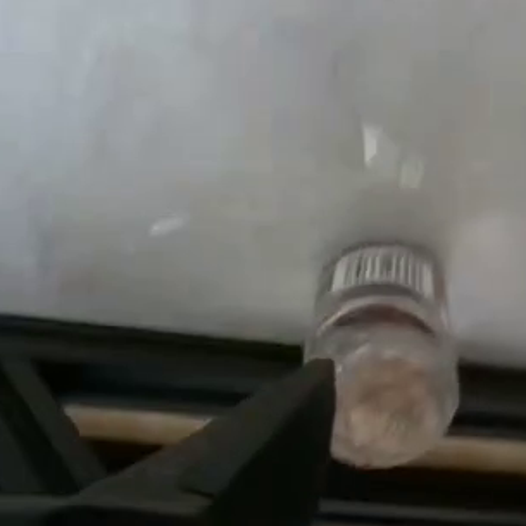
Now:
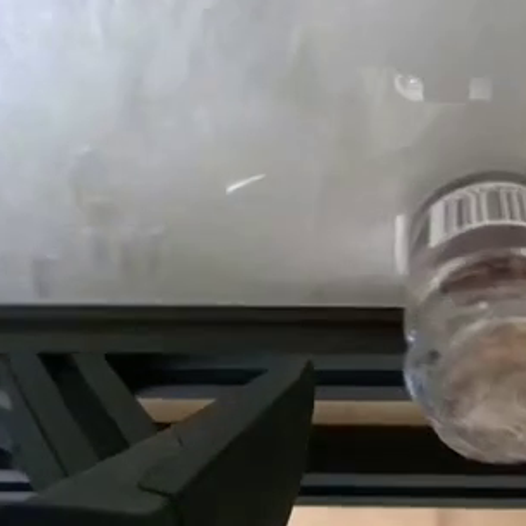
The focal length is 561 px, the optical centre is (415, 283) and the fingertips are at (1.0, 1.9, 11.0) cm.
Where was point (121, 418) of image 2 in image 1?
[46, 421]
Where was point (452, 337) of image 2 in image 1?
[340, 360]
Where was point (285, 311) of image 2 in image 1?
[200, 338]
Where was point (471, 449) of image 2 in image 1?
[343, 453]
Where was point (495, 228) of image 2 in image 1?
[384, 281]
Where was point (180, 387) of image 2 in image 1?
[101, 396]
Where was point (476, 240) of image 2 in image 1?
[368, 288]
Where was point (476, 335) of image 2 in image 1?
[358, 361]
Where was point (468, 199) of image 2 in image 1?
[366, 257]
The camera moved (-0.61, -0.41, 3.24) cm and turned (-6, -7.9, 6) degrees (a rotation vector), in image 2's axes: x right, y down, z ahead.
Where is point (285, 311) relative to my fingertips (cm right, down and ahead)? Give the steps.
Same point in image 1: (200, 338)
Lens distortion: small
With the camera's turn undone = (200, 338) rotated by (6, 7.9, -6) degrees = (289, 295)
Shift in y = 295 - 311 = -16 px
Pixels from centre = 295 - 283 = 12 px
Depth = (focal length × move down - pixels from centre × move ahead) / shift = (561 × (-0.41) - 12 × 3.24) / (-16) = (-230.01 - 38.88) / (-16) = -268.89 / (-16) = 16.8 cm
Right of the camera = (x - centre x) × depth / focal length = (285 - 415) × 16.8 / 561 = -3.9 cm
Down from the camera = (y - centre y) × depth / focal length = (311 - 283) × 16.8 / 561 = 0.8 cm
From the fingertips = (right, down, depth) - fingertips = (-3.9, 0.8, 16.8) - (1.0, 1.9, 11.0) = (-4.9, -1.1, 5.8) cm
Would the fingertips close on that exact spot? no
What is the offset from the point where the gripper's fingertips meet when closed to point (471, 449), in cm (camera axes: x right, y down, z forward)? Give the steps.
Same point in image 1: (343, 453)
Lens distortion: small
With the camera's turn undone = (343, 453) rotated by (6, 7.9, -6) degrees = (436, 392)
Shift in y = 392 - 449 = -57 px
Pixels from centre = 392 - 283 = 109 px
Depth = (focal length × move down - pixels from centre × move ahead) / shift = (561 × (-0.41) - 109 × 3.24) / (-57) = (-230.01 - 353.16) / (-57) = -583.17 / (-57) = 10.2 cm
Right of the camera = (x - centre x) × depth / focal length = (471 - 415) × 10.2 / 561 = 1.0 cm
Down from the camera = (y - centre y) × depth / focal length = (449 - 283) × 10.2 / 561 = 3.0 cm
From the fingertips = (right, down, depth) - fingertips = (1.0, 3.0, 10.2) - (1.0, 1.9, 11.0) = (0.0, 1.1, -0.8) cm
Would the fingertips close on that exact spot? yes
